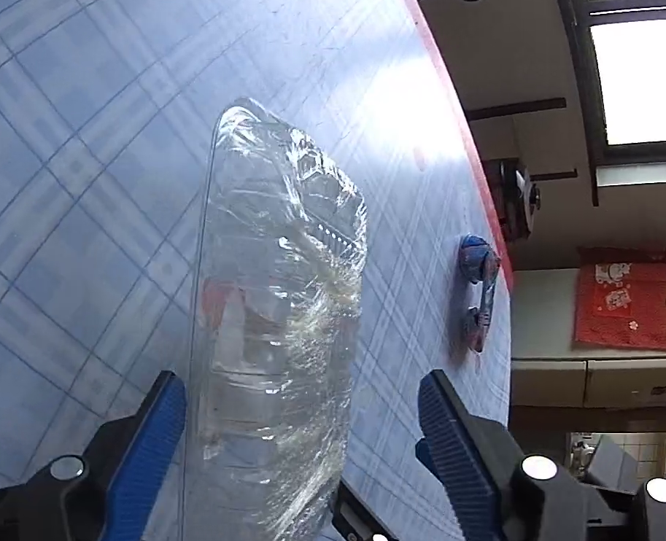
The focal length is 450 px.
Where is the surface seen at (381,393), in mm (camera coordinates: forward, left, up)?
(300, -34, -84)

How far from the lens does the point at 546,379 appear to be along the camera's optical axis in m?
1.66

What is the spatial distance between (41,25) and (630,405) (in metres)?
2.25

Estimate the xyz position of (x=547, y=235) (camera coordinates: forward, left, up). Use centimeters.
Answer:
(183.9, -95.8, 15.3)

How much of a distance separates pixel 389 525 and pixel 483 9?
1.28 m

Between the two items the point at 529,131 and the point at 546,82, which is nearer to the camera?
the point at 546,82

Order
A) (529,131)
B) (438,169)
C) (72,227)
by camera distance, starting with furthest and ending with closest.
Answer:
(529,131) → (438,169) → (72,227)

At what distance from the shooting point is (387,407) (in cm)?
30.6

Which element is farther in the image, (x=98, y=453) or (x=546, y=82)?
(x=546, y=82)

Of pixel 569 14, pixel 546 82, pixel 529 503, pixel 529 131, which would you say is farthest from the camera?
pixel 529 131

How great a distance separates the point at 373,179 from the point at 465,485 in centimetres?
24.1

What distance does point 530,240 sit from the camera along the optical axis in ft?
6.18

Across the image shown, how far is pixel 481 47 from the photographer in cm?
119.4

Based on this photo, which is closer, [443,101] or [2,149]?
[2,149]

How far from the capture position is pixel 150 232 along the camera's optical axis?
0.15 metres

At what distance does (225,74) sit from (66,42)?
7.9 centimetres

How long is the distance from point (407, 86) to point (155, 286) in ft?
0.99

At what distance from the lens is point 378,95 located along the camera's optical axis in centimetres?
31.6

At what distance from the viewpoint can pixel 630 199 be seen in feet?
4.93

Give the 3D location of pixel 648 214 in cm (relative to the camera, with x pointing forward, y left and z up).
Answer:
(153.3, -132.9, 23.0)

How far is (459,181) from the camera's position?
47.4 centimetres

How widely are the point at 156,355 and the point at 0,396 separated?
6.0 centimetres

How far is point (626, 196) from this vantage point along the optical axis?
59.22 inches
